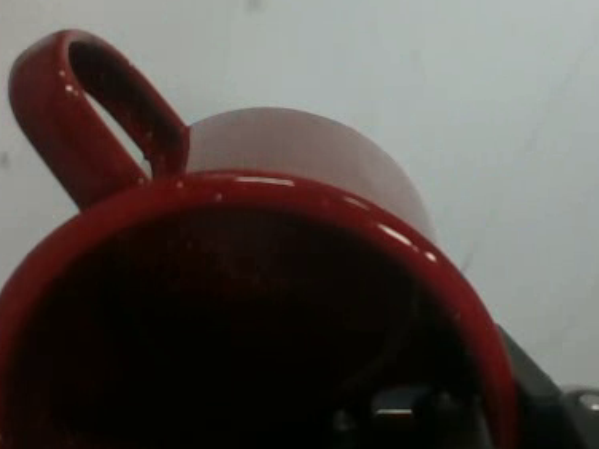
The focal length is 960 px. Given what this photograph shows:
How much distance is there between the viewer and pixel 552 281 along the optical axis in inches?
13.33

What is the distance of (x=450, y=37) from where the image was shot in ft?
1.153

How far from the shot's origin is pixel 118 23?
381 millimetres

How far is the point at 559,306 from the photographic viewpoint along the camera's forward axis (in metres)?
0.338

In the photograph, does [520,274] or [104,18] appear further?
[104,18]

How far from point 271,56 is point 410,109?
5.7 cm

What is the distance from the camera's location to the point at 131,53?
37.8 centimetres

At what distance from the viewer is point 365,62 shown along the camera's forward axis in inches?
14.09

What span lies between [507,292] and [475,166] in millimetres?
46

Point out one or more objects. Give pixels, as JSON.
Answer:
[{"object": "red mug", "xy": [230, 346]}]

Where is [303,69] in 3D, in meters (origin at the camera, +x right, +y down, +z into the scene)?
(0.002, -0.059, 0.363)

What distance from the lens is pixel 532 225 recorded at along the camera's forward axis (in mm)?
340

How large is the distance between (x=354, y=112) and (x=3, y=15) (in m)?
0.154

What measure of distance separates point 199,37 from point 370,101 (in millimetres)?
72

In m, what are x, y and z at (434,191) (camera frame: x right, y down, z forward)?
(0.049, -0.012, 0.348)

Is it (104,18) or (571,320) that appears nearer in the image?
(571,320)

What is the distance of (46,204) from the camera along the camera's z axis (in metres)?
0.382
